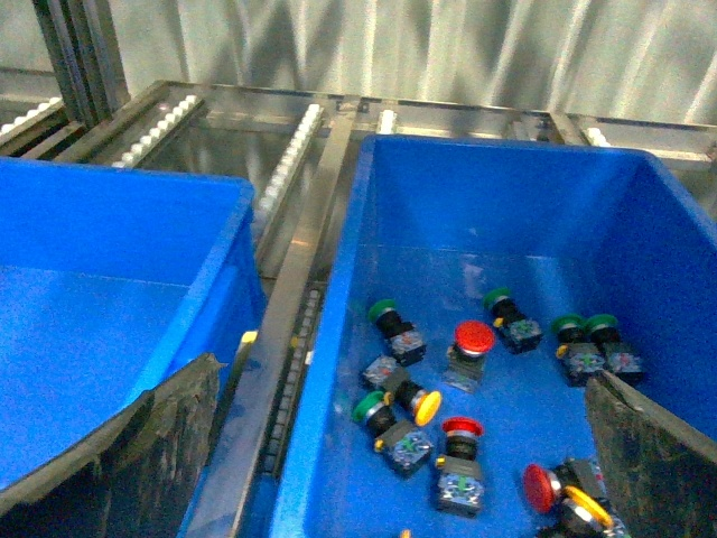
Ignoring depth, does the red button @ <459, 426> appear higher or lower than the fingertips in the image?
lower
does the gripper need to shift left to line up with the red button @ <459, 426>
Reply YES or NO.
NO
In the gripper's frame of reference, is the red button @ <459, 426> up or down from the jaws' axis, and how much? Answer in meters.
0.244 m down
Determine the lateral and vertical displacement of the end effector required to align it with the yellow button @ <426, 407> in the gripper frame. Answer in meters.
0.052 m right and 0.236 m down
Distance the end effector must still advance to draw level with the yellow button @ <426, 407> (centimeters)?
21.1 cm
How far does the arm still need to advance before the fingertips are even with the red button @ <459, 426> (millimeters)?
196 mm
